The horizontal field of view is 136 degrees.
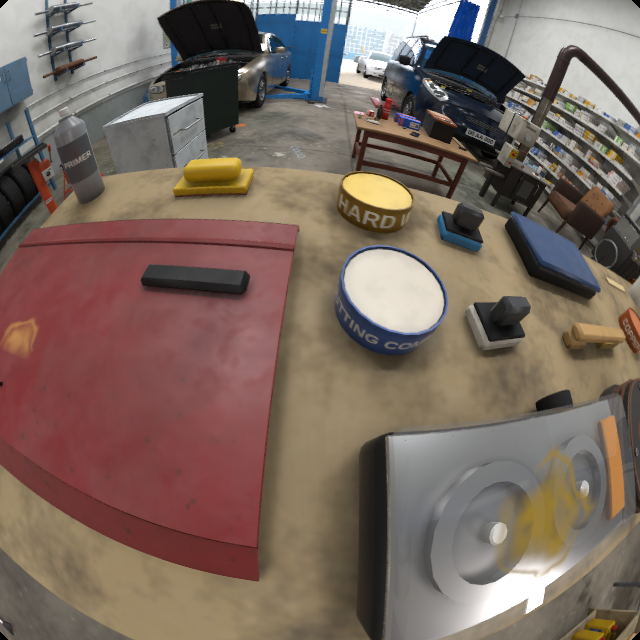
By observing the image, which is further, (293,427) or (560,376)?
(560,376)

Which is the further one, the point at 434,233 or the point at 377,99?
the point at 377,99

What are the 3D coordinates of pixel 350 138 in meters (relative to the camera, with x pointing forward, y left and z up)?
(2.710, -0.365, 2.175)

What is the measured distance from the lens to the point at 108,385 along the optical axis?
0.545 feet

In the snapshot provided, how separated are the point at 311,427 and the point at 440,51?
4701 millimetres

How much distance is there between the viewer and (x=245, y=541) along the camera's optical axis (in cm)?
12.7

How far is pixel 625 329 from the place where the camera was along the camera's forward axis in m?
0.33

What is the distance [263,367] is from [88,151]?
1.627ft

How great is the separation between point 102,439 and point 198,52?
5.39m

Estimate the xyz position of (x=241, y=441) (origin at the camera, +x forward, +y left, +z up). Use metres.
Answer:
(0.164, 0.053, -0.082)

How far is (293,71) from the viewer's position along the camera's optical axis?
548.0 centimetres

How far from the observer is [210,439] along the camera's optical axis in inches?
6.34

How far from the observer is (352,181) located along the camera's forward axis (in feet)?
1.14

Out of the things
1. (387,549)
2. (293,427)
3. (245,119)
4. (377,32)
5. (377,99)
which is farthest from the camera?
(377,32)

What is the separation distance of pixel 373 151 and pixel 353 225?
285.9 cm

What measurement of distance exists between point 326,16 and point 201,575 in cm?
568.0

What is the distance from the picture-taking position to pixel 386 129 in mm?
1700

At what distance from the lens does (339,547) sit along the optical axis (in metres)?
0.15

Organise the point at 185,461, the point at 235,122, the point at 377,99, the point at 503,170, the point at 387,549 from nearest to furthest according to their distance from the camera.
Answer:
the point at 387,549, the point at 185,461, the point at 503,170, the point at 235,122, the point at 377,99

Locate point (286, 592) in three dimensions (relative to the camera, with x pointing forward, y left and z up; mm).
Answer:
(126, 25, -203)

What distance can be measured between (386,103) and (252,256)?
2.45 metres

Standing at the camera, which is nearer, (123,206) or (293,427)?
(293,427)

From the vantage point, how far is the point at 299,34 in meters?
4.43
